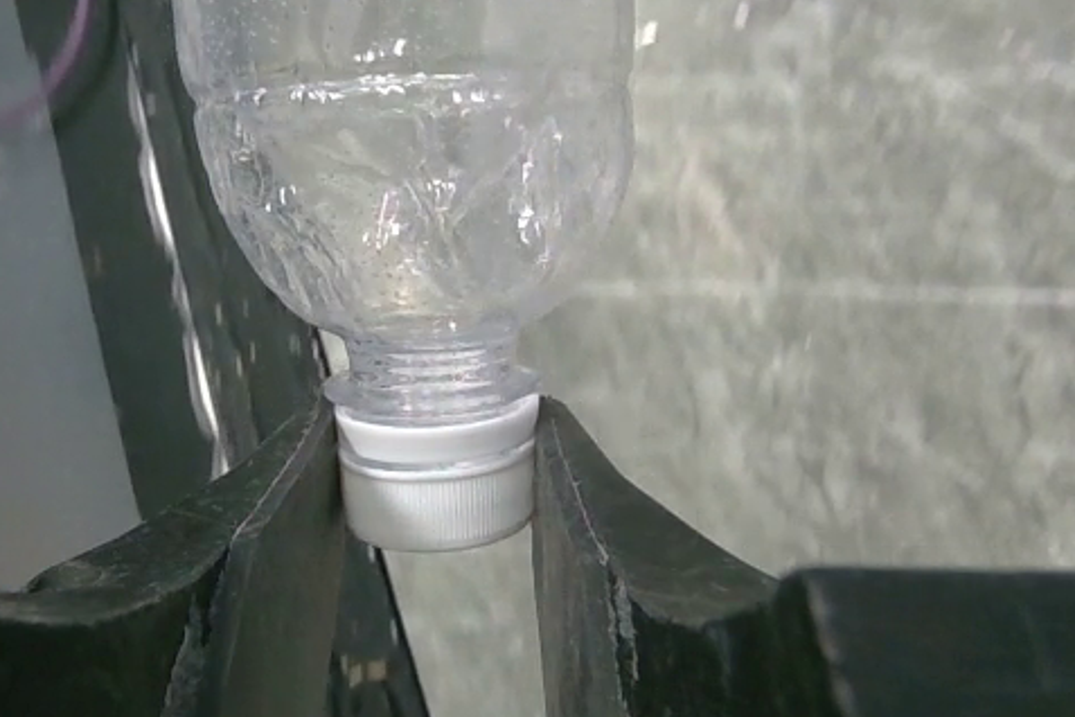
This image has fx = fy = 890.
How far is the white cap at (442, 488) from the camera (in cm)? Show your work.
Actual size ≈ 1.9 cm
Edge pixels: (438, 424), (447, 550)
Size in pixels = √((447 − 438)² + (550 − 424)²) = 126 px
Distance = focal length × actual size ÷ size in pixels = 890 × 1.9 ÷ 126 = 13.4 cm
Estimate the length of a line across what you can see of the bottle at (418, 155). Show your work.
Actual size ≈ 6.0 cm
Edge pixels: (206, 166), (629, 145)
Size in pixels = √((629 − 206)² + (166 − 145)²) = 424 px
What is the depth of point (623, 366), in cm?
42.1
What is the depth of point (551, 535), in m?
0.108
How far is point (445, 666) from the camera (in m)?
0.411
